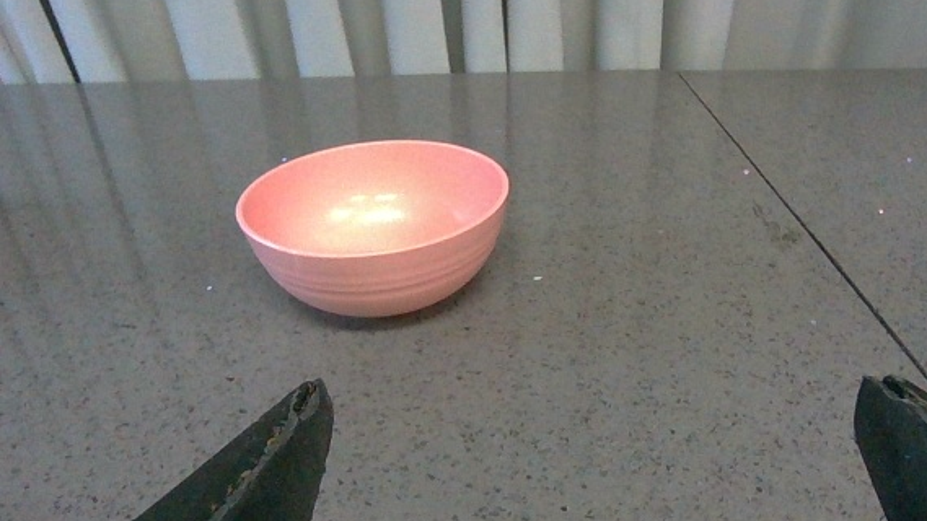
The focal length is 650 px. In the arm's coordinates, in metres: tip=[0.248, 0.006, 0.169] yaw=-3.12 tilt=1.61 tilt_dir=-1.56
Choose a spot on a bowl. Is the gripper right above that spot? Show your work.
Bowl: pixel (378, 228)
Spot straight below the gripper: below the image
Gap right in the image ≈ -0.097 m
Gap up in the image ≈ 0.275 m
Image right, in the arm's axes = (cos(yaw), sin(yaw)) = (cos(-3.12), sin(-3.12)) = (-1.000, -0.022)
Image up, in the arm's axes = (-sin(yaw), cos(yaw)) = (0.022, -1.000)
Move = gap right × image right + gap up × image up = -0.097 × (-1.000, -0.022) + 0.275 × (0.022, -1.000) = (0.103, -0.273) m
Target = tip + move = (0.248, 0.006) + (0.103, -0.273) = (0.351, -0.267) m
Length of the move = √(0.103² + (-0.273)²) = 0.292 m
Lined up (within 0.02 m)? 0.292 ≥ 0.02, so no
